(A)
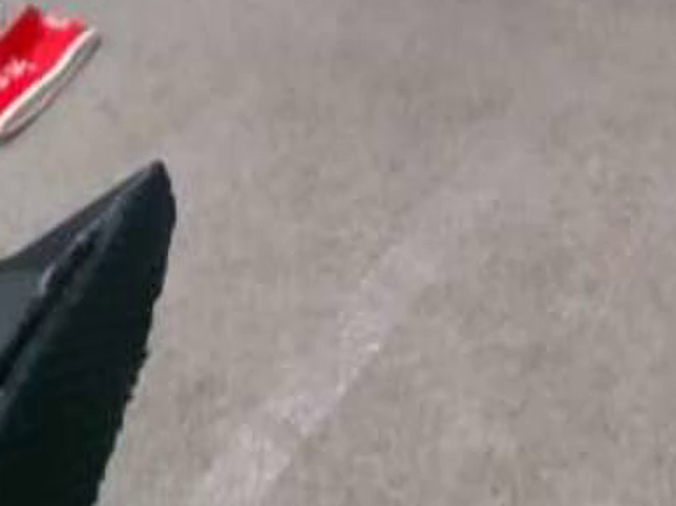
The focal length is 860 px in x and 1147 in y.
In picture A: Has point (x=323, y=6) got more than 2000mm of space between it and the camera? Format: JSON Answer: {"estimate": false}
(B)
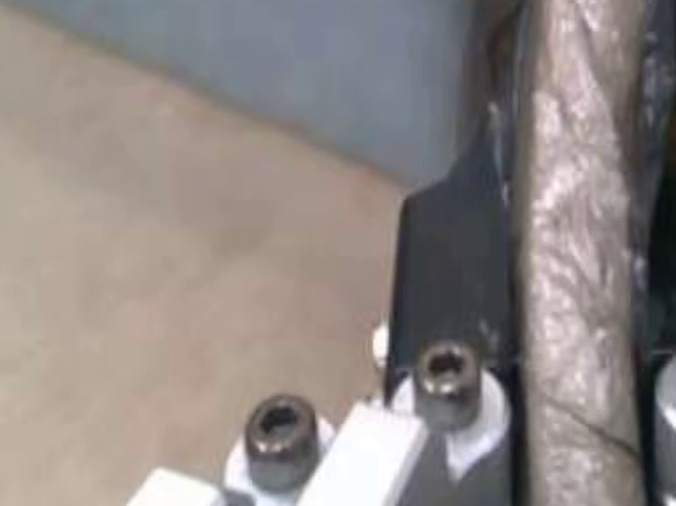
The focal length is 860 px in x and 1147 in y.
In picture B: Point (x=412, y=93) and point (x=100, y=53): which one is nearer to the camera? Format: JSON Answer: {"estimate": "point (x=412, y=93)"}
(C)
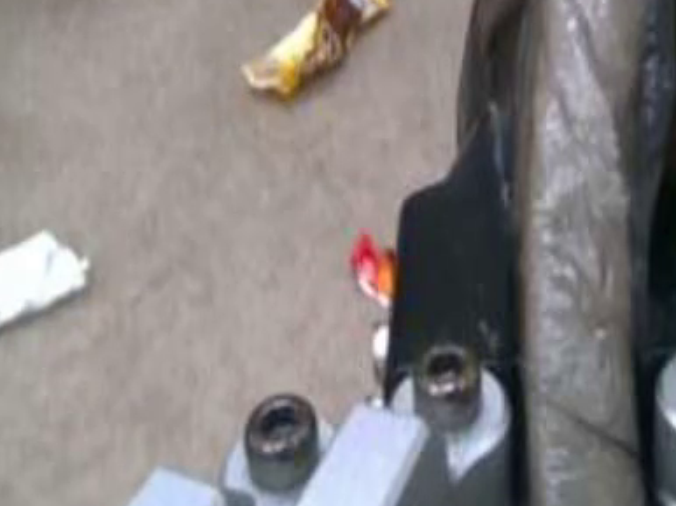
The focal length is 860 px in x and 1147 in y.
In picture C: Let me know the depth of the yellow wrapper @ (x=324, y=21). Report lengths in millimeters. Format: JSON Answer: {"estimate_mm": 801}
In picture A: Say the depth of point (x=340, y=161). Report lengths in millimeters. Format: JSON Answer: {"estimate_mm": 662}
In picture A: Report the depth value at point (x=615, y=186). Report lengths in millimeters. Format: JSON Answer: {"estimate_mm": 563}
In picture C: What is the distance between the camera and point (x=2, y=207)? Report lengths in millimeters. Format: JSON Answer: {"estimate_mm": 699}
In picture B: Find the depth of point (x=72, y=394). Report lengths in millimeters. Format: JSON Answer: {"estimate_mm": 595}
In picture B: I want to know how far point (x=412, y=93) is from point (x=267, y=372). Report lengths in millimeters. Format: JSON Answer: {"estimate_mm": 178}
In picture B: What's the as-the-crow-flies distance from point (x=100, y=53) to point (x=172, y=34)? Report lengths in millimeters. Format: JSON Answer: {"estimate_mm": 104}
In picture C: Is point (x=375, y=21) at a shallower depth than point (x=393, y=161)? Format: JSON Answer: {"estimate": false}
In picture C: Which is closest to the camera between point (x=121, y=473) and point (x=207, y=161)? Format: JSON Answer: {"estimate": "point (x=121, y=473)"}
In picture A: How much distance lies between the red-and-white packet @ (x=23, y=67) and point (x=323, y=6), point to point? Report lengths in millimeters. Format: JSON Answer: {"estimate_mm": 301}
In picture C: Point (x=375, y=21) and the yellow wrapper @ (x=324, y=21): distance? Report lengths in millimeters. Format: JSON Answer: {"estimate_mm": 61}
